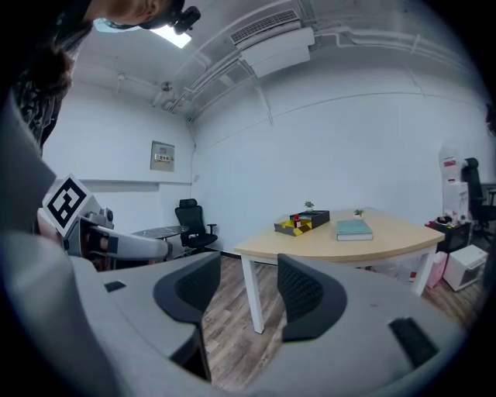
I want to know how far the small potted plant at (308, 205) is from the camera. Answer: roughly 92.0 cm
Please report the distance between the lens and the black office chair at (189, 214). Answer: roughly 206.5 cm
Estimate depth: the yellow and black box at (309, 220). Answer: roughly 72.1 cm
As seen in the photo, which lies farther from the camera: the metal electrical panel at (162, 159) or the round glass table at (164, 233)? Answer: the metal electrical panel
